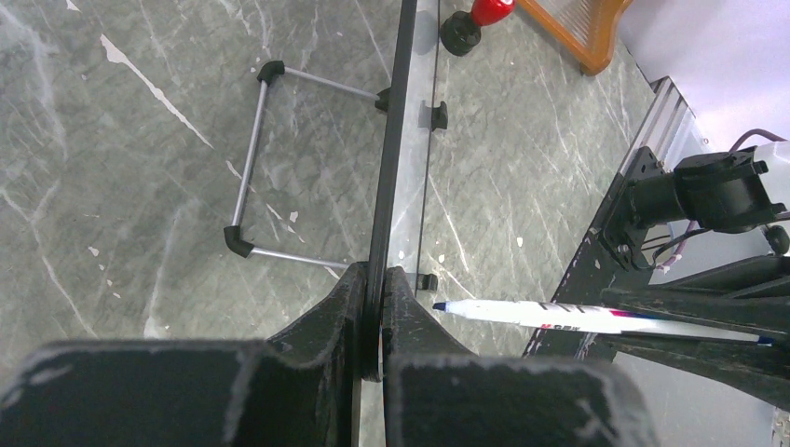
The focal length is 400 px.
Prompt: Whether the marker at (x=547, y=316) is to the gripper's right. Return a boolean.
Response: True

